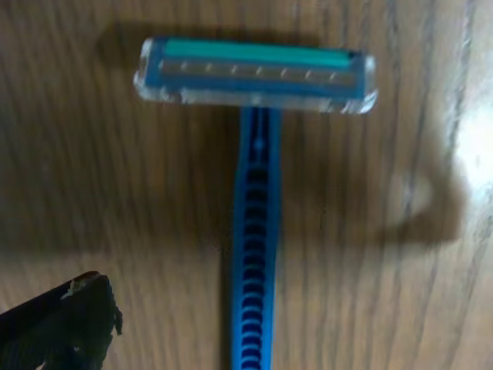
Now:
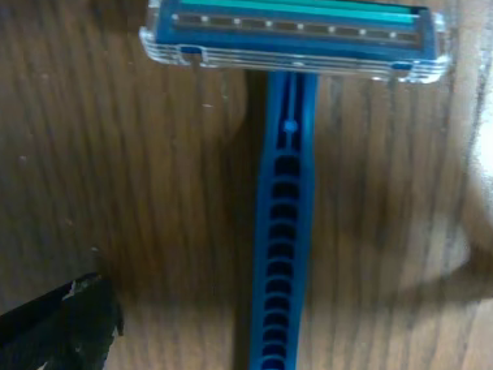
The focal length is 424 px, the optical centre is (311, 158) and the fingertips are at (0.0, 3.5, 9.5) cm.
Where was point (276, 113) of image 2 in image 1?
[247, 133]
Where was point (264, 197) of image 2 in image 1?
[240, 200]
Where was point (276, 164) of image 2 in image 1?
[248, 174]
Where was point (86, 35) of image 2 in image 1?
[95, 71]
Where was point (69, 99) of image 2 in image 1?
[81, 122]
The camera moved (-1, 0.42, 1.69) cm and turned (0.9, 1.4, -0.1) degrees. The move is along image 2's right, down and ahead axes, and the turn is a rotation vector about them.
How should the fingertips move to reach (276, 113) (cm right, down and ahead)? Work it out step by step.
Same point in image 1: (247, 133)
Lens distortion: small
With the camera's turn undone = (247, 133) rotated by (-0.9, -1.4, 0.1) degrees = (236, 139)
Shift in x = 236 − 276 = -40 px
Pixels from centre = 236 − 311 = -75 px
Depth = (focal length × move right − pixels from centre × move ahead) / shift = (424 × (-1) − (-75) × 1.69) / (-40) = (-424 − (-126.75)) / (-40) = -297.25 / (-40) = 7.4 cm
Right of the camera = (x − centre x) × depth / focal length = (276 − 311) × 7.4 / 424 = -0.6 cm
Down from the camera = (y − centre y) × depth / focal length = (113 − 158) × 7.4 / 424 = -0.8 cm
Offset = (right, down, depth) − fingertips = (-0.6, -0.8, 7.4) − (0.0, 3.5, 9.5) = (-0.6, -4.3, -2.1) cm
Would closing now pinch that exact spot? no
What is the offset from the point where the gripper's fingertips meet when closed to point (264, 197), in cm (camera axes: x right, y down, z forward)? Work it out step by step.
Same point in image 1: (240, 200)
Lens distortion: small
With the camera's turn undone = (240, 200) rotated by (-0.9, -1.4, 0.1) degrees = (229, 207)
Shift in x = 229 − 264 = -35 px
Pixels from centre = 229 − 311 = -82 px
Depth = (focal length × move right − pixels from centre × move ahead) / shift = (424 × (-1) − (-82) × 1.69) / (-35) = (-424 − (-138.58)) / (-35) = -285.42 / (-35) = 8.2 cm
Right of the camera = (x − centre x) × depth / focal length = (264 − 311) × 8.2 / 424 = -0.9 cm
Down from the camera = (y − centre y) × depth / focal length = (197 − 158) × 8.2 / 424 = 0.8 cm
Offset = (right, down, depth) − fingertips = (-0.9, 0.8, 8.2) − (0.0, 3.5, 9.5) = (-0.9, -2.7, -1.3) cm
Would closing now pinch that exact spot? no
